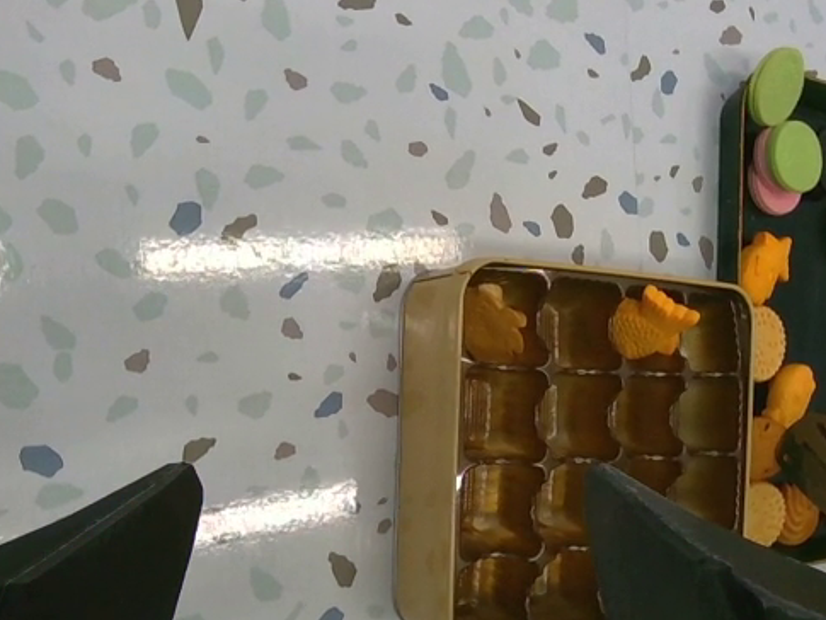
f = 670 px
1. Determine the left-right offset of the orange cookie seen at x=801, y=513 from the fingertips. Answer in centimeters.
Right by 25.6 centimeters.
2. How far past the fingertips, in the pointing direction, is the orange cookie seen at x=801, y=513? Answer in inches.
About 5.3 inches.
